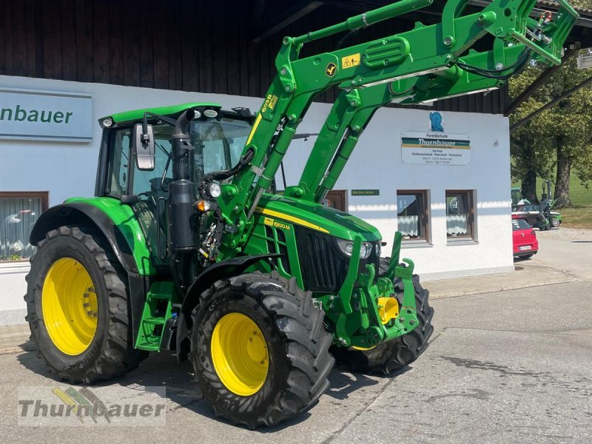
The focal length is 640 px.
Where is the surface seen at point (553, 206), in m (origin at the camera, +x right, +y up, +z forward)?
(15.14, 0.94, 37.56)

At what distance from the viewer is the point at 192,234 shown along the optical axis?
5508 millimetres

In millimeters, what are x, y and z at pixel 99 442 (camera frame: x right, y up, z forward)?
(-1398, -1571, 4539)

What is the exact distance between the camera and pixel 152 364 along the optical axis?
6793mm

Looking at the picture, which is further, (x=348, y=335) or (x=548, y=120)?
(x=548, y=120)

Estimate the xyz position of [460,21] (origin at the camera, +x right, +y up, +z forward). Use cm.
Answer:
(120, 145, 464)

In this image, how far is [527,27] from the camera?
15.5ft

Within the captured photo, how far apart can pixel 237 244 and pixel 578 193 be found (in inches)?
2380

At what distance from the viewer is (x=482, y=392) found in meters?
5.57

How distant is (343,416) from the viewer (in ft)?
16.4

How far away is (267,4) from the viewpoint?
37.6 feet

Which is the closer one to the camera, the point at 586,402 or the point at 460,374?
the point at 586,402

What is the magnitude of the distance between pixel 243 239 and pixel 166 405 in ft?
5.08

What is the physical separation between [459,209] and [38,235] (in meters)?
9.87

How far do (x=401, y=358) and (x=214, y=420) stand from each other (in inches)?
76.8

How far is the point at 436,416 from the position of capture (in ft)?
16.2

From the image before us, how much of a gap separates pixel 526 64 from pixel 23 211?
750 cm

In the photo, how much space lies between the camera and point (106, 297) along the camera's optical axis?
18.7 feet

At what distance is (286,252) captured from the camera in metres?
5.54

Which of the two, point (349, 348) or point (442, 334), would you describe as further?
point (442, 334)

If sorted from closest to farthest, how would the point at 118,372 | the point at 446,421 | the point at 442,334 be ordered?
the point at 446,421 → the point at 118,372 → the point at 442,334

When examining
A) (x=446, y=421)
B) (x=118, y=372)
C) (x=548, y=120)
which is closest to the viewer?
(x=446, y=421)

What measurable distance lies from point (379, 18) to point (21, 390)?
4.53 m
